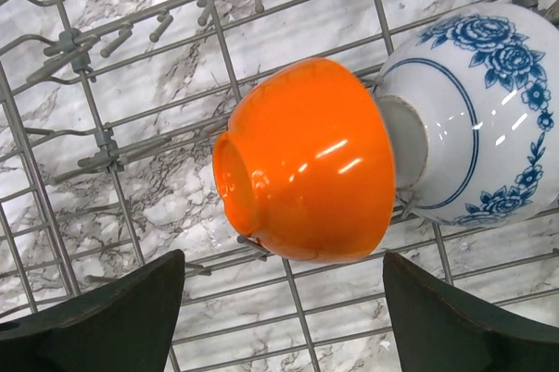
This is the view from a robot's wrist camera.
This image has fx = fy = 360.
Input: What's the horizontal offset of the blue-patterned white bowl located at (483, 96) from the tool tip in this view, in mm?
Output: 82 millimeters right
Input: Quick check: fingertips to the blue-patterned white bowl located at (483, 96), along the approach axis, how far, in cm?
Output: Approximately 5.0 centimeters
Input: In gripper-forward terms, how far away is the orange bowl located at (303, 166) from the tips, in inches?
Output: Approximately 1.6 inches
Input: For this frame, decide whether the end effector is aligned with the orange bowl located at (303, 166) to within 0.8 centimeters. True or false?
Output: False
